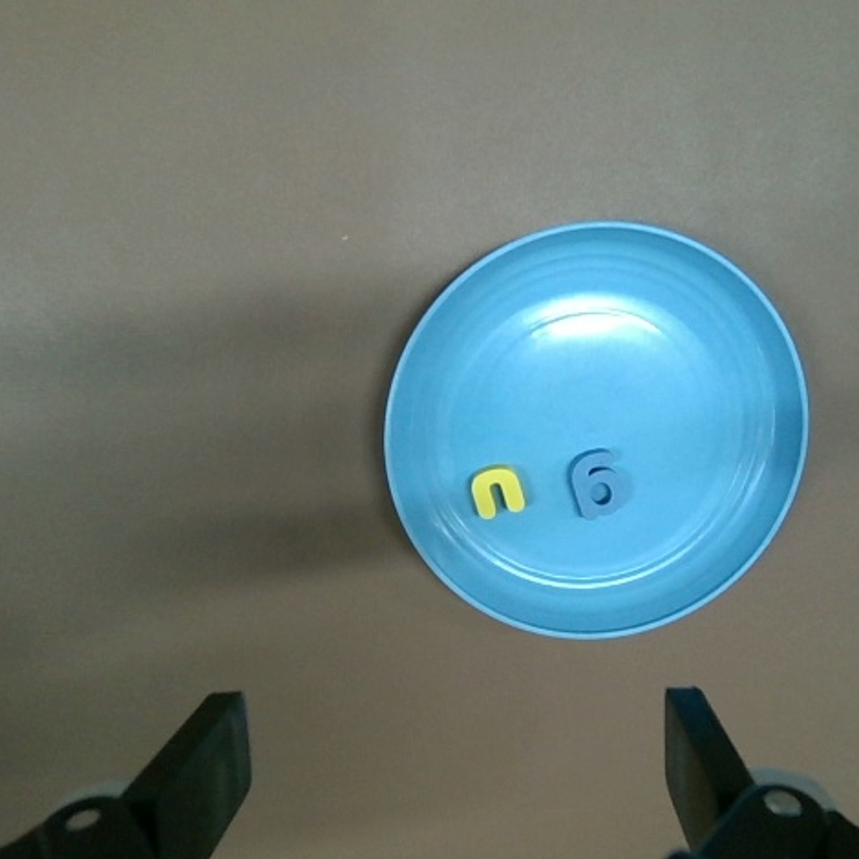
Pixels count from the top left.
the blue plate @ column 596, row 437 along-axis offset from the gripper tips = 18.8 centimeters.
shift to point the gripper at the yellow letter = 0.9 centimeters right, then 2.2 centimeters up.
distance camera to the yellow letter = 34.2 centimeters.
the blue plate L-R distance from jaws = 5.7 centimeters right.
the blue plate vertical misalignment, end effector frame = 4.0 centimeters up.
